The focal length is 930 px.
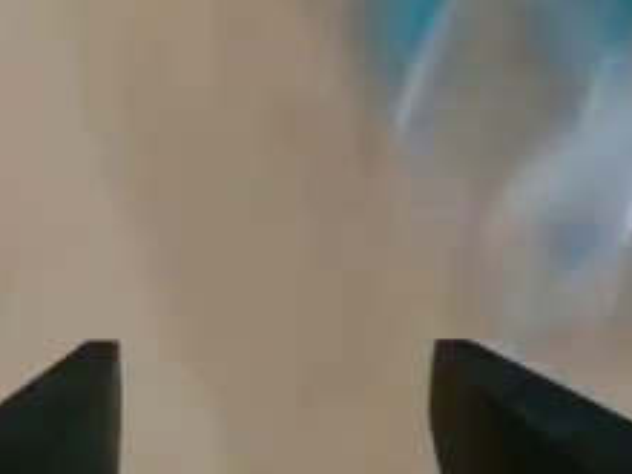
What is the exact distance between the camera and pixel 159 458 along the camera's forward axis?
183mm

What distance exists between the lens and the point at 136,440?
0.184 m

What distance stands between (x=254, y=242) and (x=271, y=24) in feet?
0.196

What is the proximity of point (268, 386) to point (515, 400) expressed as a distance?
0.108 meters

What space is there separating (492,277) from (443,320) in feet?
0.052

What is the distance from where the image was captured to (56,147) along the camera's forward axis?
0.676 ft

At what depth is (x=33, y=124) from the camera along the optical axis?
207 mm

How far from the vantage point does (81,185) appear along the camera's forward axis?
0.204 m

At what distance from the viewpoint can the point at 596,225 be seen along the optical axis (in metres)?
0.223

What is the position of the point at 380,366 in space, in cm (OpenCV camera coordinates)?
(1.3, 2.7, 20.0)

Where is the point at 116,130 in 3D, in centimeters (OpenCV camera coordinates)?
(-4.7, -2.5, 21.1)

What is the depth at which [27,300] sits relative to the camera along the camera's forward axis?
0.625 ft

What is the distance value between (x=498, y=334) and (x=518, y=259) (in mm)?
19

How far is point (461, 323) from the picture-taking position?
20.7cm

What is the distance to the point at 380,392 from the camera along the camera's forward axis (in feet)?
0.648

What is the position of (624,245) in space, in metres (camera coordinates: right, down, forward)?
(0.069, 0.002, 0.222)
